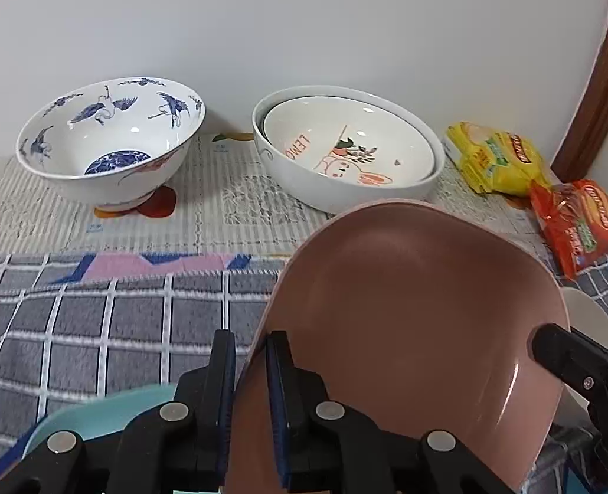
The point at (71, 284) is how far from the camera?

23.5cm

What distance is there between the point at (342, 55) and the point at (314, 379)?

40.1cm

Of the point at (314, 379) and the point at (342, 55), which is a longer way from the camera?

the point at (342, 55)

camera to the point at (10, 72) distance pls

28.1cm

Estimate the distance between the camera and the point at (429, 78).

43.6cm

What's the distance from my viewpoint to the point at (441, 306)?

15.1cm

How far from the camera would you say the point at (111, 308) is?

22.5cm

